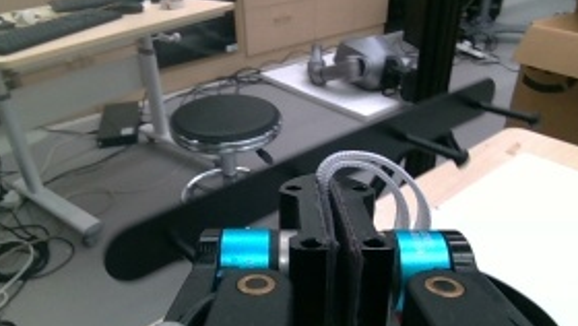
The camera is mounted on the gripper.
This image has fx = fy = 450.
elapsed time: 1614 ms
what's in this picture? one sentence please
a robot gripper is holding a long black bar with pegs on it in a cluttered lab or office space.
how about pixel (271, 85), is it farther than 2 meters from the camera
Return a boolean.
true
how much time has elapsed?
1614 ms
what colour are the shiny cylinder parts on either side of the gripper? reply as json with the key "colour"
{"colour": "blue"}
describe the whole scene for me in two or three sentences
a black gripper with shiny blue parts is in the foreground, with a long dark bar with pegs stretching across the view. behind it there's a grey floor with loose cables, a seat on a chrome base, and a desk with keyboards on it. a cardboard box and a pale tabletop are on the right.
